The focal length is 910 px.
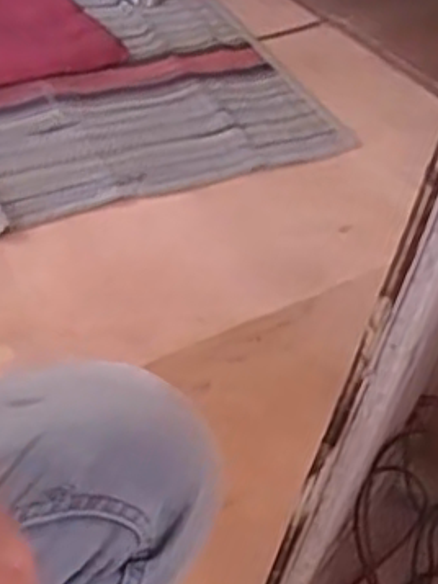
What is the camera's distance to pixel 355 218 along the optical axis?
1037 mm

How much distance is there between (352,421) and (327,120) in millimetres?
784

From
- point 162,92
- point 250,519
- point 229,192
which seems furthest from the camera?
point 162,92

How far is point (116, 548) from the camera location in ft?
1.427

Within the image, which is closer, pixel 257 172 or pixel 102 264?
pixel 102 264

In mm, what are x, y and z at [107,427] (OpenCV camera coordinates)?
(-55, 67, 452)

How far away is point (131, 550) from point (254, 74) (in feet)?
2.930

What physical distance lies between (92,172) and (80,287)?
17.0 centimetres

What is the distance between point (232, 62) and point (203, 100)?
0.120m

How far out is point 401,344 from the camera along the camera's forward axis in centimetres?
39.2

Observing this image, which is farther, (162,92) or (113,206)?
(162,92)

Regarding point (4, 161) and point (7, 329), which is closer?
point (7, 329)

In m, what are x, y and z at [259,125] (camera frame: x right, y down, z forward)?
(0.050, -0.208, 1.136)

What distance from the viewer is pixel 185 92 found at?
1.169 m

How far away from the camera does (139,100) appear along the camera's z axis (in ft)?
3.774

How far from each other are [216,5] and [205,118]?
316 millimetres

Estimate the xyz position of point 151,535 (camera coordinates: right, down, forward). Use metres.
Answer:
(-0.033, 0.116, 0.441)

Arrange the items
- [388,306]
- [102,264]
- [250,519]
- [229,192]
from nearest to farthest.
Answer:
[388,306] < [250,519] < [102,264] < [229,192]

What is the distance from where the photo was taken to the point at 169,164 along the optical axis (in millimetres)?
1060

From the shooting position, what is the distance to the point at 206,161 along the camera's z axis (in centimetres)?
108.5

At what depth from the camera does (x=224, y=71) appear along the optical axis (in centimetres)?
121.2

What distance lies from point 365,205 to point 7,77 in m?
0.482

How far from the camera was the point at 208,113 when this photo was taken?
1.149 m
